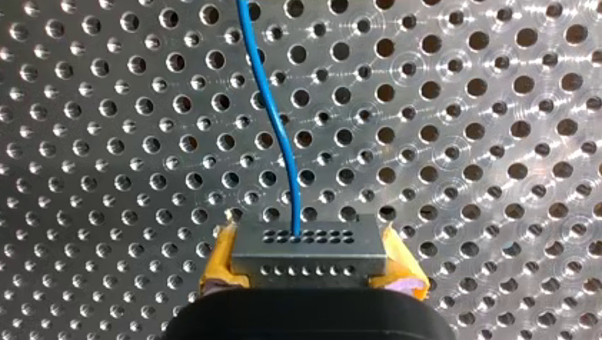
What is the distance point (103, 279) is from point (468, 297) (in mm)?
206

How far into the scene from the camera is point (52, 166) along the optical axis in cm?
23.7

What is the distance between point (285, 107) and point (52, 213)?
0.488 feet

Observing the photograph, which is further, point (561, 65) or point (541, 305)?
point (541, 305)

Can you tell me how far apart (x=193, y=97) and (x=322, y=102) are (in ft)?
0.211

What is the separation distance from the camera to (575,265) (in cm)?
21.5

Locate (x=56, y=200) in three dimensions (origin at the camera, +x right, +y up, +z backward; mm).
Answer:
(-137, -17, -243)

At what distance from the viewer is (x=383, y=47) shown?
0.200 metres

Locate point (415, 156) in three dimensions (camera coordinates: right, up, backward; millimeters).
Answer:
(55, 7, -209)

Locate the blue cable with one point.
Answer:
(276, 122)

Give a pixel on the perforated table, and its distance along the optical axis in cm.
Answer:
[482, 142], 20.3 cm

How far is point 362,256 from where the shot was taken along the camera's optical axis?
0.386ft

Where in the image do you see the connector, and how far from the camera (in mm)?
[308,246], 121 mm

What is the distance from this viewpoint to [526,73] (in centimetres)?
19.3

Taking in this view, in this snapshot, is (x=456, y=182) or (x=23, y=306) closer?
(x=456, y=182)

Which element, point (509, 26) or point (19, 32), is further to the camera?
point (19, 32)

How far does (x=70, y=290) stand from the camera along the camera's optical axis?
0.259 m

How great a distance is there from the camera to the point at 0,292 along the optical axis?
26.7cm

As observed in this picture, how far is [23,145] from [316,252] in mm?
198

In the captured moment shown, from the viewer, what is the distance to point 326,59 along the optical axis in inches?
7.97
